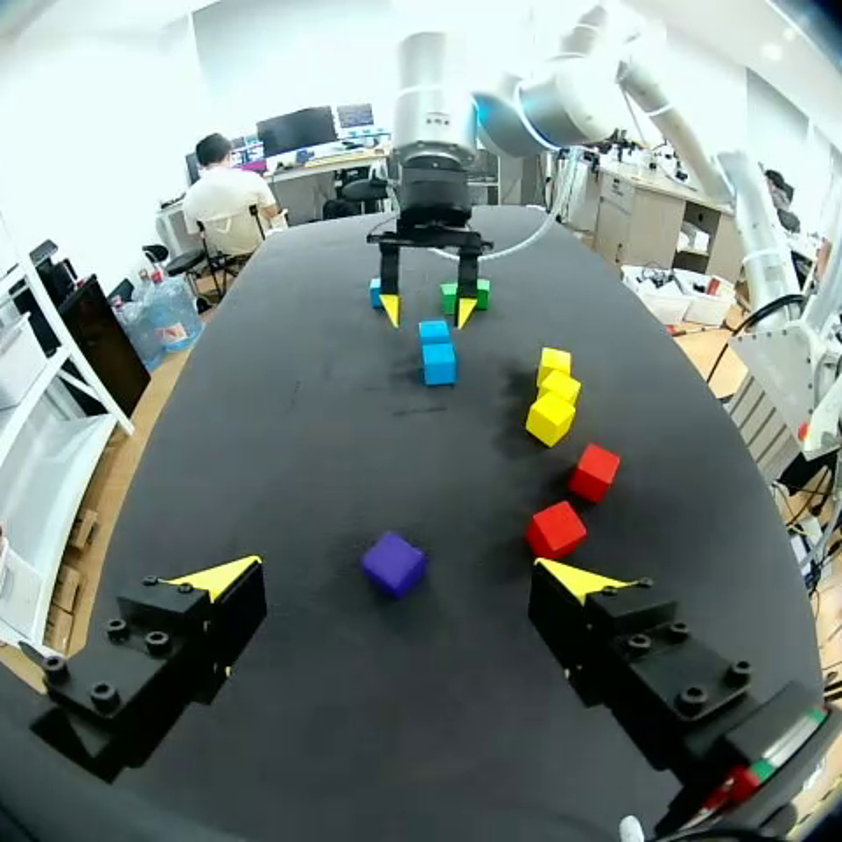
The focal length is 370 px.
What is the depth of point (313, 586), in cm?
24.8
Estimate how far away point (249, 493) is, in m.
0.307
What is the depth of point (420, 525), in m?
0.275
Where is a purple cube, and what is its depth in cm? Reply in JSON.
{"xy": [393, 563], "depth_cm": 22.7}
